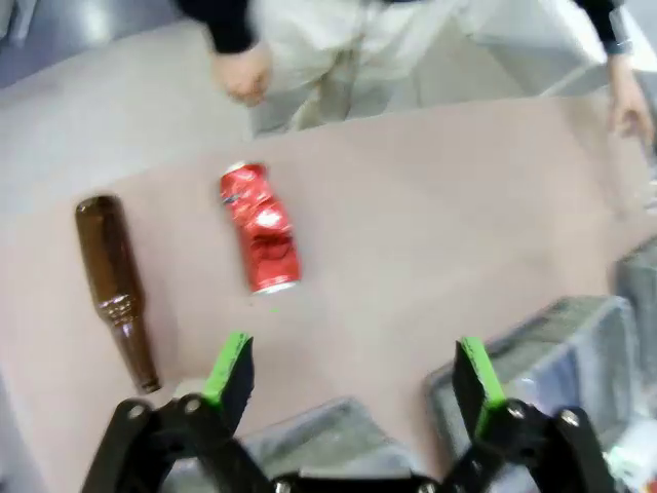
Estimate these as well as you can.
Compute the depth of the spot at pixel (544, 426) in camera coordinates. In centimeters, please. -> 8.3 cm
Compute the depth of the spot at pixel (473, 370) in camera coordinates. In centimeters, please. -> 11.2 cm
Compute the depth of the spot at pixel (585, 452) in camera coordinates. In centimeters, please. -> 6.7 cm
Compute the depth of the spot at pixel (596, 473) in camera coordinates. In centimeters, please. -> 6.0 cm
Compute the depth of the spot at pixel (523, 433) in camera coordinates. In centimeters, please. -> 8.2 cm
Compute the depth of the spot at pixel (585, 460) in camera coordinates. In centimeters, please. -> 6.5 cm
